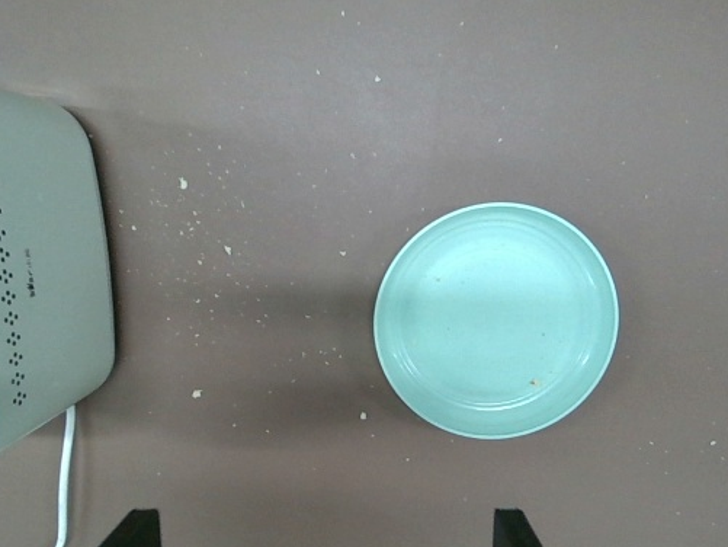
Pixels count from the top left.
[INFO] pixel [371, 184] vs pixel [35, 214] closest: Pixel [35, 214]
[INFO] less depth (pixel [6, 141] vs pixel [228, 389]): Pixel [6, 141]
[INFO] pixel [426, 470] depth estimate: 50.8cm
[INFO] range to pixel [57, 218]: 40.1cm
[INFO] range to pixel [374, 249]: 47.9cm
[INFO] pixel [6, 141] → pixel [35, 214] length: 4.8cm
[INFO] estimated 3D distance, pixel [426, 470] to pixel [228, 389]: 19.5cm
